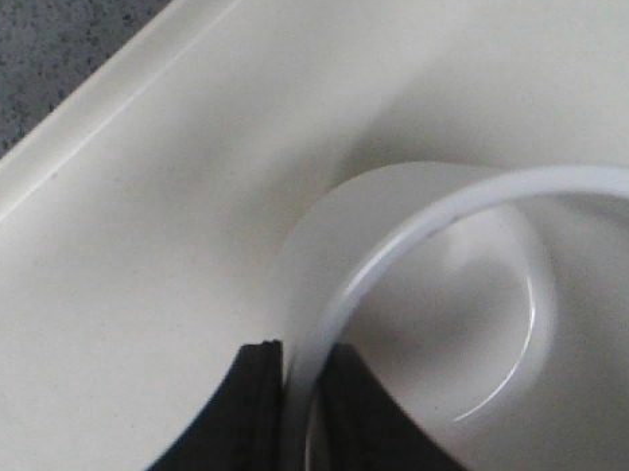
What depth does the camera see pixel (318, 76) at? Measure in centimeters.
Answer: About 20.4 centimeters.
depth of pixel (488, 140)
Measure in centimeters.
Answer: Depth: 20.3 centimeters.
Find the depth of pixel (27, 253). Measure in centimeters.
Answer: Roughly 20.7 centimeters from the viewpoint.
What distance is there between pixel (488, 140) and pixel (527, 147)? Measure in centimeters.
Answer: 1.2 centimeters or so.
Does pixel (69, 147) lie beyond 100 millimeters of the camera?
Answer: yes
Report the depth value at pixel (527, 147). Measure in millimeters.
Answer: About 202 millimeters.
